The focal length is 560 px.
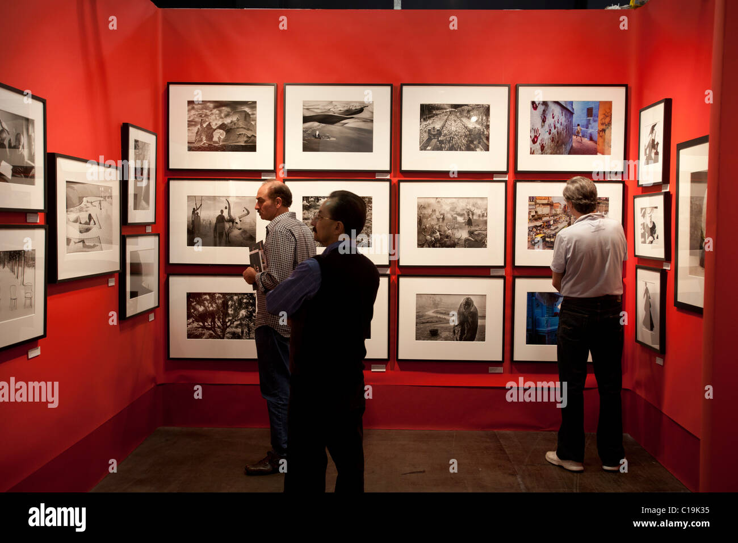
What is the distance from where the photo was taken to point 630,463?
4.17 meters

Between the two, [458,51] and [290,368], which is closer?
[290,368]

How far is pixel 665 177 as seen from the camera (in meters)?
4.16

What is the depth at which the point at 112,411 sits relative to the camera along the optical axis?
13.0 feet

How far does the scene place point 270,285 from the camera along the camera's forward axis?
3.72 metres

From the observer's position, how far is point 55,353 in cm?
326

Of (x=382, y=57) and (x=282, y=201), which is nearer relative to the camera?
(x=282, y=201)

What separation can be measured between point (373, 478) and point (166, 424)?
2.01 m

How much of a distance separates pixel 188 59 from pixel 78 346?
8.49ft

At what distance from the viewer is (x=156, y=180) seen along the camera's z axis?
470 centimetres

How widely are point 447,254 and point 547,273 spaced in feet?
2.90

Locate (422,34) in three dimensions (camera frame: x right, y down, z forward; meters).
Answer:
(0.45, -2.00, 4.71)

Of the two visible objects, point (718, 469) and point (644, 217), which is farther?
point (644, 217)

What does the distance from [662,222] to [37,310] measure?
4.15m

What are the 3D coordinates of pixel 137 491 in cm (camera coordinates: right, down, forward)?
(-151, 143, 366)

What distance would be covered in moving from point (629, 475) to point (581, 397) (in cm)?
64

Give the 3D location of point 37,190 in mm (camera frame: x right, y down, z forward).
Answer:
(-1782, -435, 3014)

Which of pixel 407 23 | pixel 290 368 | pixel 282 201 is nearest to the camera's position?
pixel 290 368

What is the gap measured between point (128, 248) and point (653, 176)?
13.2 feet

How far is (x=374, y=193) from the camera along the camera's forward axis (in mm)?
4742

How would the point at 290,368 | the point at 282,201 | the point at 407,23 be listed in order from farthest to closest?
1. the point at 407,23
2. the point at 282,201
3. the point at 290,368

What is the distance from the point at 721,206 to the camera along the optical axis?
285 cm

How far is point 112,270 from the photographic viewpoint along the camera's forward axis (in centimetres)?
386
